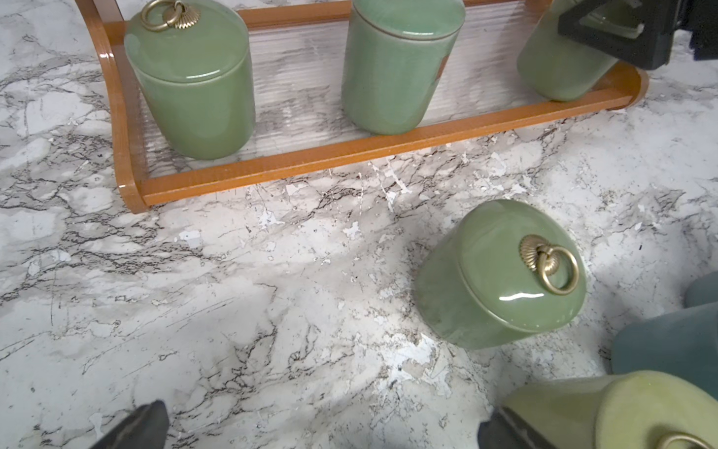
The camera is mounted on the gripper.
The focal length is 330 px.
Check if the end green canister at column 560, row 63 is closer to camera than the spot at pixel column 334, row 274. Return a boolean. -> false
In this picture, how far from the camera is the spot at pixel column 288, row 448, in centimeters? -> 19.8 cm
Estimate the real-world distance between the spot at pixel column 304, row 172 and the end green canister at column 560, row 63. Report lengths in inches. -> 9.5 in
